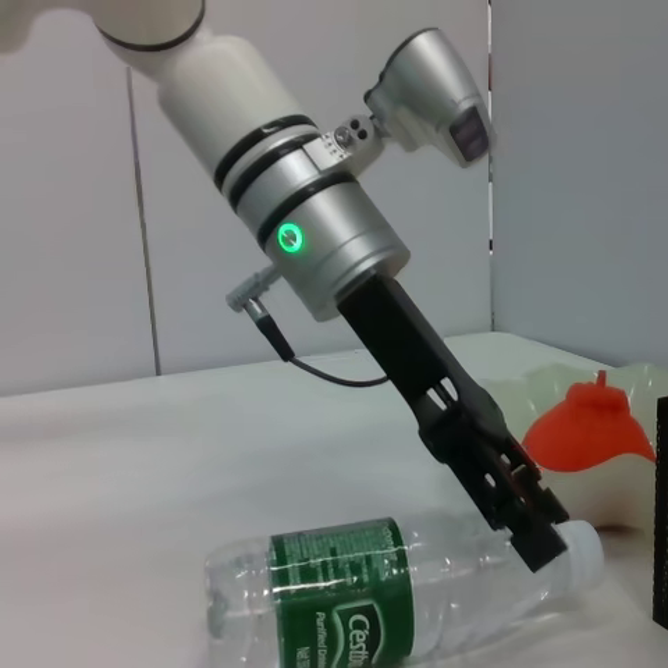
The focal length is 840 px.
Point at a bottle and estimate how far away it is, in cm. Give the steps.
Location: (380, 592)
Edges: (209, 606), (600, 575)
Size in the image = √((600 - 209)² + (606 - 575)²) = 392 px
Real size ≈ 17.6 cm
Depth = focal length × real size / size in the image = 840 × 17.6 / 392 = 37.7 cm
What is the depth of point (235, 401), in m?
0.792
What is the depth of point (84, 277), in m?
0.842
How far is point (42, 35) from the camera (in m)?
0.775
